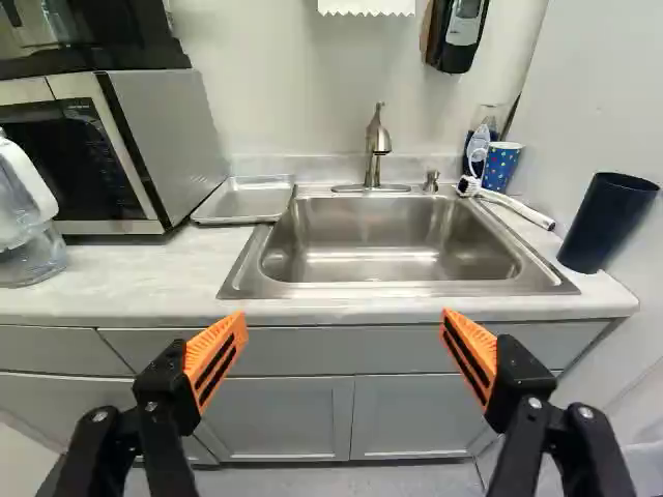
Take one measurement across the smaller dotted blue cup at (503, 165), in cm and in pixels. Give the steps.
True span ≈ 7.8 cm
Endpoints: (486, 162), (514, 168)
Span in pixels = √((514 − 486)² + (168 − 162)²) = 29 px
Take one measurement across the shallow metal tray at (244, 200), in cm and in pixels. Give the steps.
True span ≈ 22.9 cm
Endpoints: (204, 201), (288, 199)
Span in pixels = √((288 − 204)² + (201 − 199)²) = 84 px
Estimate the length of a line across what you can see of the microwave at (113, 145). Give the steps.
True span ≈ 30.5 cm
Endpoints: (112, 72), (116, 233)
Span in pixels = √((116 − 112)² + (233 − 72)²) = 161 px
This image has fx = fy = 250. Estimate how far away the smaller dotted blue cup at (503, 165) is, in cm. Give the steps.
Distance from the camera = focal length × true span / span in pixels = 250 × 7.8 / 29 = 67.2 cm
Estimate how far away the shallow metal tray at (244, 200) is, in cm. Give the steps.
Distance from the camera = focal length × true span / span in pixels = 250 × 22.9 / 84 = 68.2 cm
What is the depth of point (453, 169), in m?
0.86
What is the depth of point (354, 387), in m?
0.54
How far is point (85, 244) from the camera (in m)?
0.56
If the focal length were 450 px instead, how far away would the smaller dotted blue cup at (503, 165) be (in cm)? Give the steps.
Distance from the camera = focal length × true span / span in pixels = 450 × 7.8 / 29 = 121.0 cm
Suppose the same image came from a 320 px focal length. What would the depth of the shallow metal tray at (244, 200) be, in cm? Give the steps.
Distance from the camera = focal length × true span / span in pixels = 320 × 22.9 / 84 = 87.2 cm
